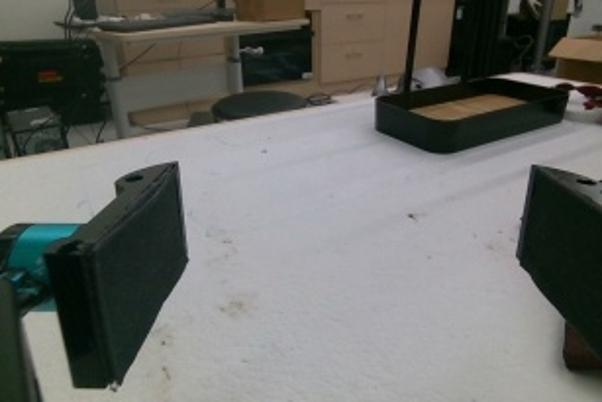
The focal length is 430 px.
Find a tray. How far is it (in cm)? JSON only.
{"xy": [475, 122], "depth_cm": 36.7}
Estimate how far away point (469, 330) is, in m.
0.18
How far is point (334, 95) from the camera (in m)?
3.00
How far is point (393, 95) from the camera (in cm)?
43.4
